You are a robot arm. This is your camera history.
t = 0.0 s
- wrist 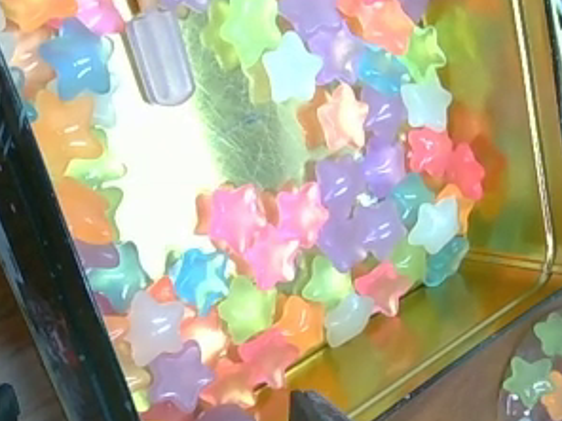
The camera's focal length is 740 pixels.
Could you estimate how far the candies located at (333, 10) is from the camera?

Approx. 0.242m.

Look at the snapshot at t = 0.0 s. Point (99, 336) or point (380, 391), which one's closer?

Point (99, 336).

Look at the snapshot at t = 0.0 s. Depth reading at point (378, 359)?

Approx. 0.242m.

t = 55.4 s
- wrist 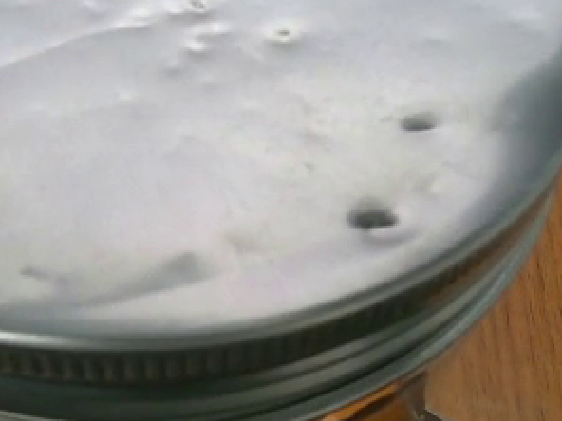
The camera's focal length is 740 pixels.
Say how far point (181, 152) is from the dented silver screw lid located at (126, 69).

Approx. 0.011m.

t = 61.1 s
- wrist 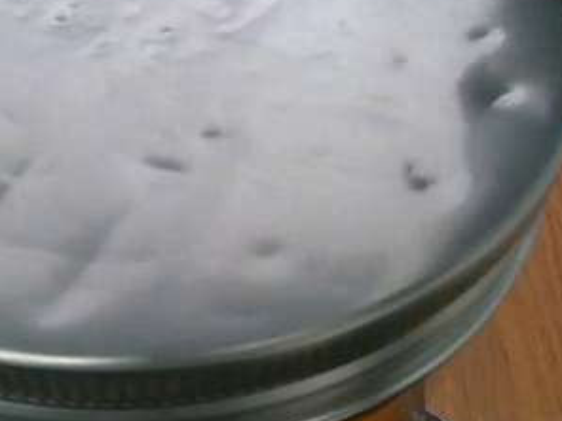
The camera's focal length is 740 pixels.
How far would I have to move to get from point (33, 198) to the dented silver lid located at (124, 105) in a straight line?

Approx. 0.012m.

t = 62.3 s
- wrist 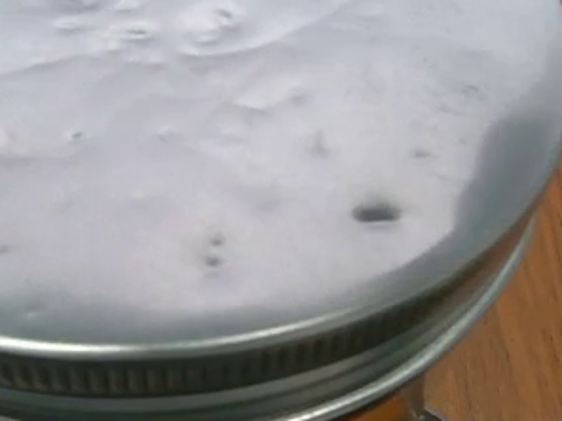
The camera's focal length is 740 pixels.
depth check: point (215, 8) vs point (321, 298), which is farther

Point (215, 8).

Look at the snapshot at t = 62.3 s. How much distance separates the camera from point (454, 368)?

Approx. 0.166m.

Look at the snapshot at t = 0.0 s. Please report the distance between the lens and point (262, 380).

Approx. 0.232m.

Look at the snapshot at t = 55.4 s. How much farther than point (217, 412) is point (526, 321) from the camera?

Approx. 0.122m.

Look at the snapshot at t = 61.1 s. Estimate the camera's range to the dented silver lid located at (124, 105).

Approx. 0.062m.

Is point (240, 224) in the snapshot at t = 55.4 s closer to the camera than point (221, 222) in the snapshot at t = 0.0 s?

Yes.

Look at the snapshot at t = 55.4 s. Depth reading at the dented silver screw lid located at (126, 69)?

Approx. 0.064m.

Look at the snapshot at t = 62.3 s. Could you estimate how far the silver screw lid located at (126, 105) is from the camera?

Approx. 0.063m.

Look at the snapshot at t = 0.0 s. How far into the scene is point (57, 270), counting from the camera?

Approx. 0.156m.

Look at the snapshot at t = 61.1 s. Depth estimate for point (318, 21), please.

Approx. 0.071m.

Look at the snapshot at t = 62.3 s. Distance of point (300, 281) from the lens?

Approx. 0.053m.

